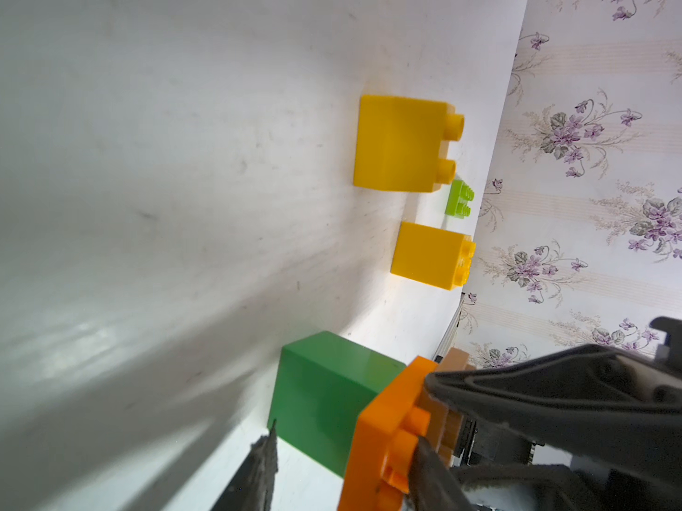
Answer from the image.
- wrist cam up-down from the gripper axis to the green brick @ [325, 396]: 0.7 centimeters up.
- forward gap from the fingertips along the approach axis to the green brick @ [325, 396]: 1.5 centimeters.
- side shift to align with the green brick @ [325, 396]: 0.5 centimeters left.
